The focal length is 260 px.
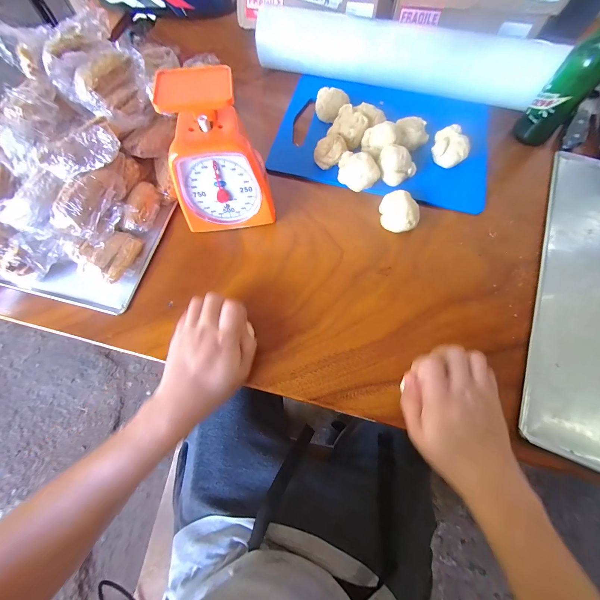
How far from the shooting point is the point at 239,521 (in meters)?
0.409

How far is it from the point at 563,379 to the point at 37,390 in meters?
1.505

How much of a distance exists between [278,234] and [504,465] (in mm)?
352

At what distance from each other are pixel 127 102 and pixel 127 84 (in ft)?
0.078

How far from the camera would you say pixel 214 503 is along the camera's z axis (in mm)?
420

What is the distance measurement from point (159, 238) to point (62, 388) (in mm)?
1036

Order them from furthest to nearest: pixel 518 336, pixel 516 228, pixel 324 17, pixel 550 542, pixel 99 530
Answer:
pixel 324 17 > pixel 516 228 > pixel 518 336 > pixel 99 530 > pixel 550 542

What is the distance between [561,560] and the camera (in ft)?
0.685

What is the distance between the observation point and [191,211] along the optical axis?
354 mm

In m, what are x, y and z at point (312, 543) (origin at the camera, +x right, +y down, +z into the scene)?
(0.019, 0.367, 0.396)

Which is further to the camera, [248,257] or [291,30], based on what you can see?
[291,30]

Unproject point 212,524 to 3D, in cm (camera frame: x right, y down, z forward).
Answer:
(-13.5, 34.7, 40.7)

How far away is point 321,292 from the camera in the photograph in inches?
13.78

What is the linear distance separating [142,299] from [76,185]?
0.514ft

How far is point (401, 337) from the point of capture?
32.3 centimetres

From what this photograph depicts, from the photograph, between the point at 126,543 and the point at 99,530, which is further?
the point at 126,543

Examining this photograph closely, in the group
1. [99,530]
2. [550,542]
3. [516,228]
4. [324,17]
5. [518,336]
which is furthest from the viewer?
[324,17]

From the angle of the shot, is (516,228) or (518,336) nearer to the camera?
(518,336)

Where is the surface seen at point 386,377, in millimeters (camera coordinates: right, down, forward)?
(102, 91, 310)

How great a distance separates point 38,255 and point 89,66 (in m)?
0.238

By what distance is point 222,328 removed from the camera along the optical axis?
0.925 ft

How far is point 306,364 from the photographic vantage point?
1.045 ft

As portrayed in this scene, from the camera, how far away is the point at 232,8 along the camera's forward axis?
1.844ft
